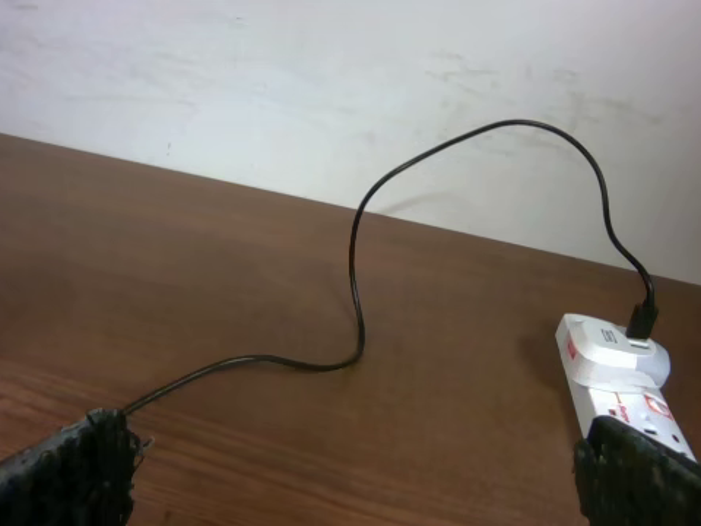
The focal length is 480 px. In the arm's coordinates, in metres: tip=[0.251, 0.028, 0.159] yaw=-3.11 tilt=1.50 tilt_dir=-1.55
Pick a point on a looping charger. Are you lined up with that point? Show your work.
Looping charger: at (354, 282)
Going straight down, the gripper lands: below the image
Error right in the image ≈ 0.015 m
Error up in the image ≈ 0.340 m
Image right, in the arm's axes = (cos(yaw), sin(yaw)) = (cos(-3.11), sin(-3.11)) = (-1.000, -0.032)
Image up, in the arm's axes = (-sin(yaw), cos(yaw)) = (0.032, -1.000)
Move = error right × image right + error up × image up = 0.015 × (-1.000, -0.032) + 0.340 × (0.032, -1.000) = (-0.004, -0.340) m
Target = tip + move = (0.251, 0.028) + (-0.004, -0.340) = (0.247, -0.312) m
Length of the move = √((-0.004)² + (-0.340)²) = 0.340 m
Lined up (within 0.02 m)? 0.340 ≥ 0.02, so no
